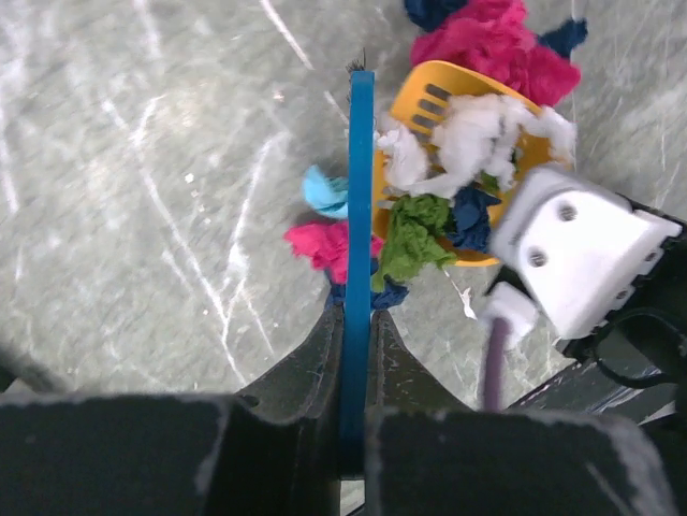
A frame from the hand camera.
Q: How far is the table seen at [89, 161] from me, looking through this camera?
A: About 28.8cm
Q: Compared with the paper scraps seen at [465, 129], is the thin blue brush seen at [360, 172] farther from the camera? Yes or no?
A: No
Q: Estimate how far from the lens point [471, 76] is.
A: About 23.4cm
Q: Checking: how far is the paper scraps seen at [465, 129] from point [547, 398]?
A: About 30.0cm
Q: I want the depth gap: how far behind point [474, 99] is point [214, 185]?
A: About 6.6cm
